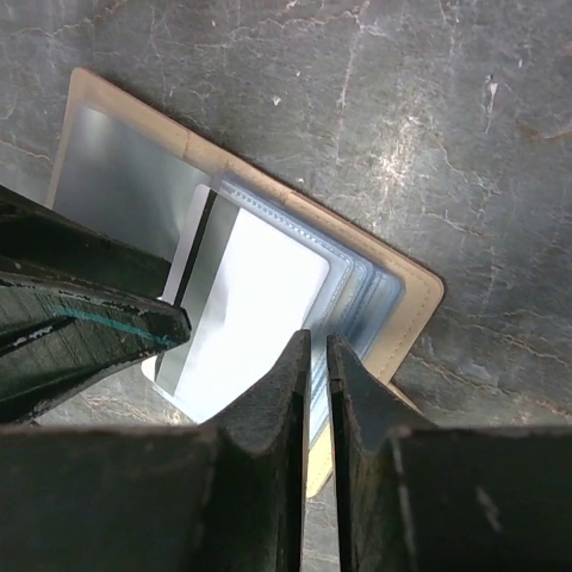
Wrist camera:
Query: how far the beige cover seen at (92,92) from gripper fingers
Result: Around 0.133 meters.
